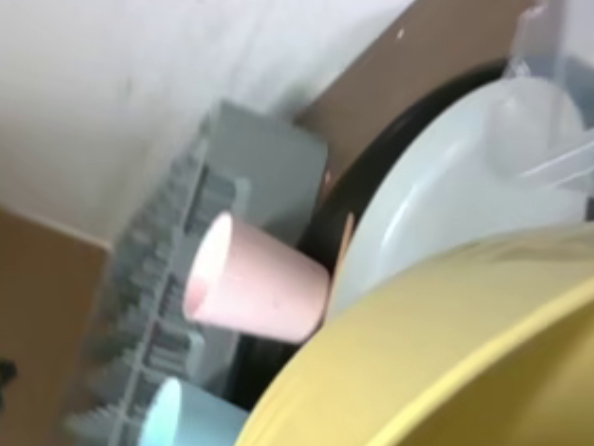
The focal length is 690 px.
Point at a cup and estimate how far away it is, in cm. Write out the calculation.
Location: (258, 286)
Opposite edges: (243, 332), (274, 240)
Span in the image = √((274 − 243)² + (332 − 240)²) = 97 px
Physical span ≈ 6.5 cm
Distance from the camera = focal length × physical span ÷ span in the image = 690 × 6.5 ÷ 97 = 46.2 cm
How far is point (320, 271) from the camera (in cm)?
47.7
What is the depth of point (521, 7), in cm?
37.6
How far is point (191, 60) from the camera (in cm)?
67.5
